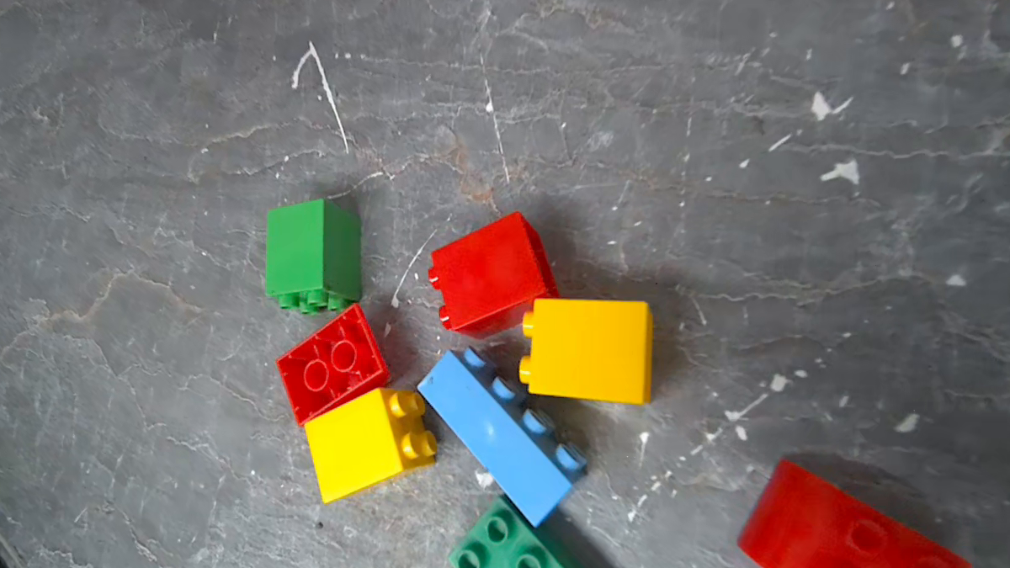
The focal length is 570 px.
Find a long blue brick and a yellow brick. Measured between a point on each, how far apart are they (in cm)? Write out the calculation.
Long blue brick: pixel (505, 432), depth ≈ 20.2 cm
Yellow brick: pixel (589, 358), depth ≈ 19.4 cm
Gap across the image ≈ 3.8 cm
Depth gap = 20.2 - 19.4 = 0.8 cm
Straight-line distance = sqrt(gap across the image^2 + depth gap^2) = sqrt(3.8^2 + 0.8^2) = 3.9 cm
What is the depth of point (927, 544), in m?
0.161
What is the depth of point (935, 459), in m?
0.177
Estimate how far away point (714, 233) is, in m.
0.213
